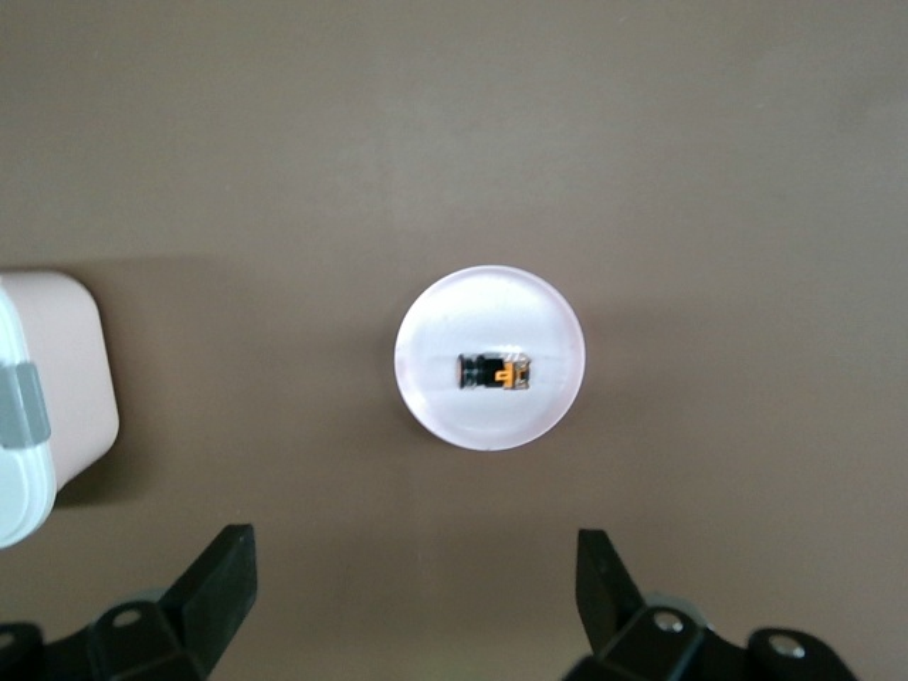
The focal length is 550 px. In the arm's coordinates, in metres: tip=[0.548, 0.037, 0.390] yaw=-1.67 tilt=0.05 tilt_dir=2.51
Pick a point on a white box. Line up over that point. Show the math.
White box: at (58, 407)
Spot straight below the gripper: (453, 339)
Error right in the picture: about -0.332 m
Error up in the picture: about -0.040 m
Picture right, in the arm's axes = (cos(yaw), sin(yaw)) = (cos(-1.67), sin(-1.67)) = (-0.099, -0.995)
Picture up, in the arm's axes = (-sin(yaw), cos(yaw)) = (0.995, -0.099)
Move = error right * picture right + error up * picture up = -0.332 * (-0.099, -0.995) + (-0.040) * (0.995, -0.099) = (-0.007, 0.334) m
Target = tip + move = (0.548, 0.037) + (-0.007, 0.334) = (0.541, 0.371) m
Length of the move = sqrt((-0.007)^2 + 0.334^2) = 0.334 m
Lined up before the move (within 0.02 m)? 0.334 >= 0.02, so no
